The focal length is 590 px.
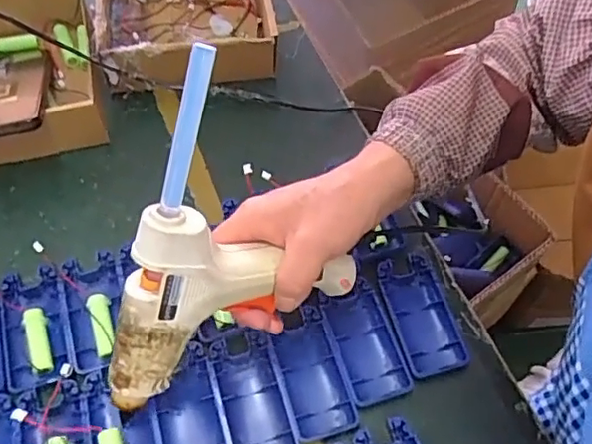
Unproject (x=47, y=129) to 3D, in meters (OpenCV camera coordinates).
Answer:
(-0.213, -0.079, 0.500)

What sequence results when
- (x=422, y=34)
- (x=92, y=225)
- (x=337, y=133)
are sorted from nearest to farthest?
(x=92, y=225) → (x=337, y=133) → (x=422, y=34)

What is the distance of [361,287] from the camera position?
0.46 metres

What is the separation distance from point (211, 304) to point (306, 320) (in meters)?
0.11

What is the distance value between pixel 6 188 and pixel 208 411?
0.27 meters

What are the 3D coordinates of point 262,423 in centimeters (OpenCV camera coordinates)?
(-2.4, 14.2, 41.2)

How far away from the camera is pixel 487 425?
0.42 m

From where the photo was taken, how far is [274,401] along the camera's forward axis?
418 mm

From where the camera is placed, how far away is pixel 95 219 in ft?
1.61

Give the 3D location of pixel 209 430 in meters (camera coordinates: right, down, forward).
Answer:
(-0.060, 0.145, 0.406)

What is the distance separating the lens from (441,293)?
1.515ft

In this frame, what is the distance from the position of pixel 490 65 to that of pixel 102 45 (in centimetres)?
33.6

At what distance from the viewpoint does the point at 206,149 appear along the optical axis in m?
0.59

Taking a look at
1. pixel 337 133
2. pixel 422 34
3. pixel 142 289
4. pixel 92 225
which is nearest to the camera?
pixel 142 289

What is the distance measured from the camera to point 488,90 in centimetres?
38.4

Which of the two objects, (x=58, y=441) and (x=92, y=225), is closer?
(x=58, y=441)

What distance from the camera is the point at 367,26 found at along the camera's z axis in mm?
1243

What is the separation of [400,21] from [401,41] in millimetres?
397

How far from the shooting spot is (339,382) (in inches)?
16.71

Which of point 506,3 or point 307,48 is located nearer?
point 307,48

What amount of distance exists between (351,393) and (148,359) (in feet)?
0.48

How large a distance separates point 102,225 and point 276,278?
20.4 centimetres

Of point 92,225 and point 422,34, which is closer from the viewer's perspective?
point 92,225
